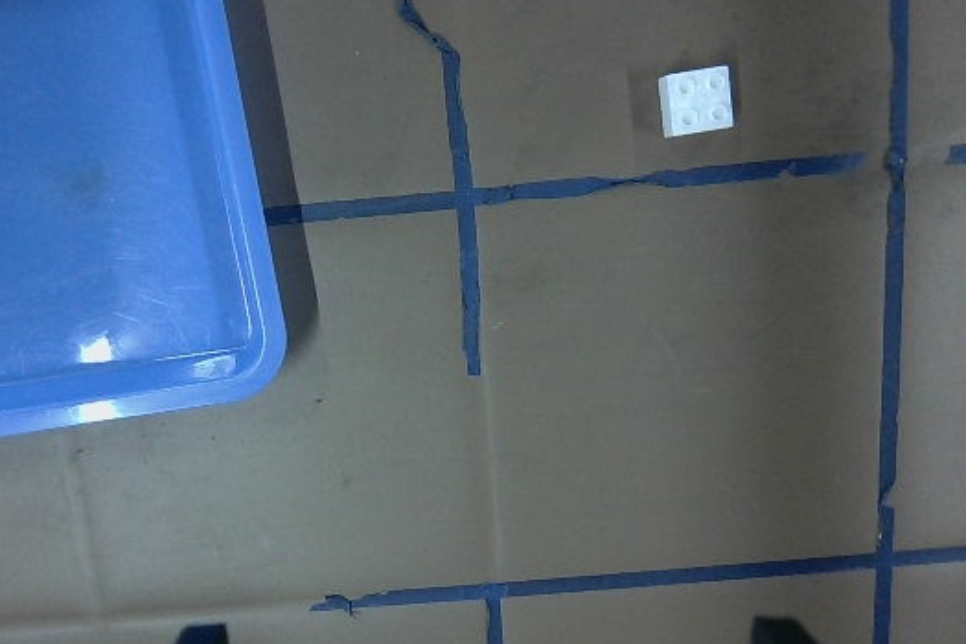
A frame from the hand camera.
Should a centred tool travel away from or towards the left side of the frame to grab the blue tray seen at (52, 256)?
Towards.
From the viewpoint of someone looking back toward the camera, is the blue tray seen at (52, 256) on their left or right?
Right.
